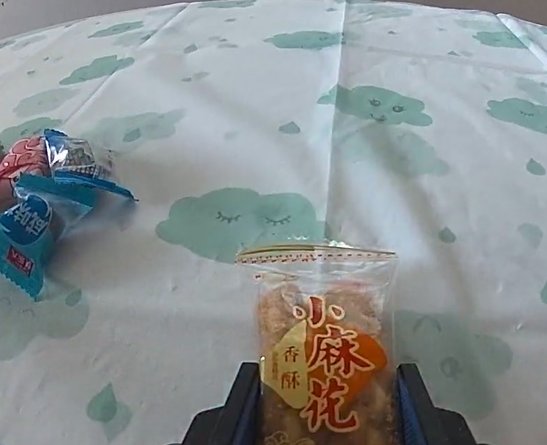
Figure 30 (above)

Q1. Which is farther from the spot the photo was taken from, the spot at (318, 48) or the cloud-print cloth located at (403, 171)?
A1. the spot at (318, 48)

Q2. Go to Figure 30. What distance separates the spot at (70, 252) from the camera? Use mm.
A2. roughly 177 mm

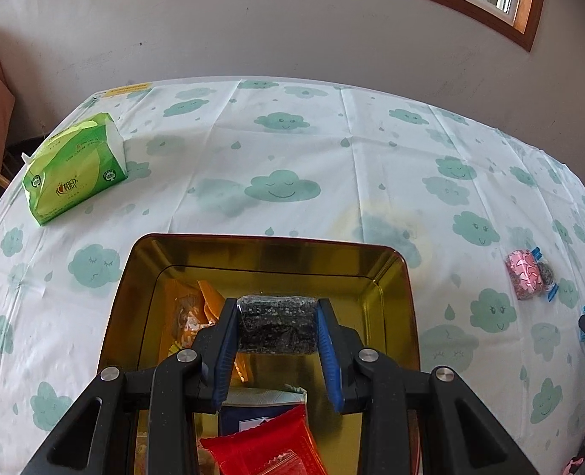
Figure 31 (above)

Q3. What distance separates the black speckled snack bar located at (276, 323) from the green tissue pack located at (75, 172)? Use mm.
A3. roughly 262 mm

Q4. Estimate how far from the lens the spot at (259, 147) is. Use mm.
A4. roughly 282 mm

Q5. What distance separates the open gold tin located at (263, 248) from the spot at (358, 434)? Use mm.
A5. roughly 143 mm

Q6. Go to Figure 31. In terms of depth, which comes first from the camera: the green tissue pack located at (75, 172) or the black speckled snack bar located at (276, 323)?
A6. the black speckled snack bar

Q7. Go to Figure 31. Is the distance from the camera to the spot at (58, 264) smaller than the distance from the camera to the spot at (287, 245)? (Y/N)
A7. N

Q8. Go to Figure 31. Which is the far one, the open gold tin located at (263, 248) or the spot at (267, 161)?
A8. the spot at (267, 161)

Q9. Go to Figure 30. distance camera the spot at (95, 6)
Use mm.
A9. roughly 1097 mm

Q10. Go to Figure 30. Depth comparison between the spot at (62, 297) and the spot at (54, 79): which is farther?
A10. the spot at (54, 79)

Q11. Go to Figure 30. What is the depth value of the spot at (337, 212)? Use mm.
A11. roughly 179 mm

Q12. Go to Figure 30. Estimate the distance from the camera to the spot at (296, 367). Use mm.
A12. roughly 107 mm

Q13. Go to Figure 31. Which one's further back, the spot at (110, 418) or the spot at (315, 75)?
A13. the spot at (315, 75)

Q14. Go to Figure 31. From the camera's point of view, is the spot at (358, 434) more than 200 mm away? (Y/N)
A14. N

